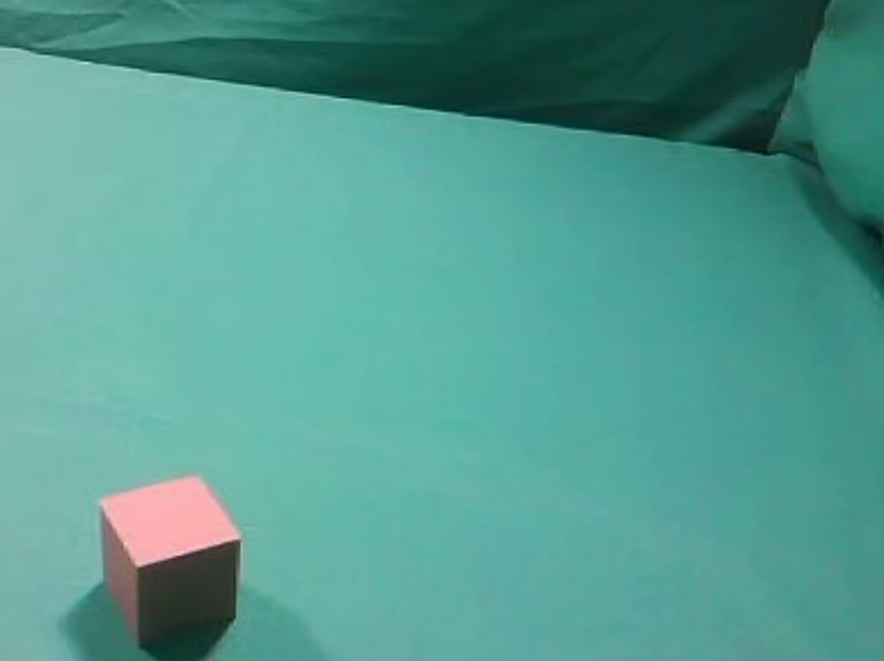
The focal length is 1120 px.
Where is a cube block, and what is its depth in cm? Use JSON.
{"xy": [172, 540], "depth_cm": 30.0}
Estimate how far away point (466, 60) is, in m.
0.684
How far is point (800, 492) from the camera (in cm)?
39.8
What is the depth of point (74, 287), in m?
0.467
